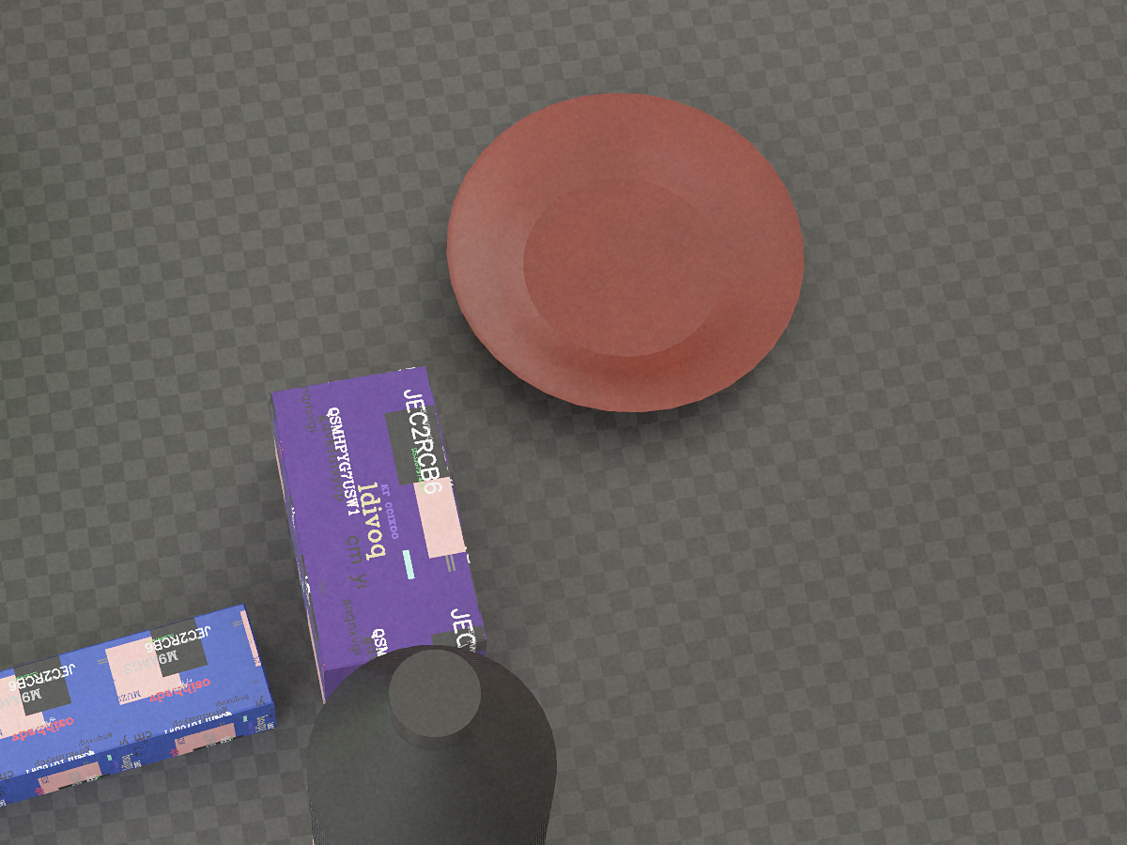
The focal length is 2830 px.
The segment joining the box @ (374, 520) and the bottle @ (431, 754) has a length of one foot.
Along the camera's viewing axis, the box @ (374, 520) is four feet out.
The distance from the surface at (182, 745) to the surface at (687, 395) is one foot.
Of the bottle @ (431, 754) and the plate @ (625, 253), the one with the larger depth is the plate.
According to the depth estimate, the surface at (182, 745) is four feet from the camera.
